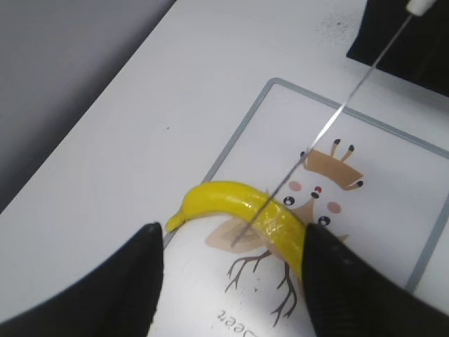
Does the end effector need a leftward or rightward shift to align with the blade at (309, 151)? My answer: right.
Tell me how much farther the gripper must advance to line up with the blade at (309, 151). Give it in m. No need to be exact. Around 0.23 m to go.
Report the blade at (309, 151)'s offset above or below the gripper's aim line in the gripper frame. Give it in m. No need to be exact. Shift 0.04 m down.
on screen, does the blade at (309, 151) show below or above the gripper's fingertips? The blade at (309, 151) appears above the gripper's fingertips in the picture.
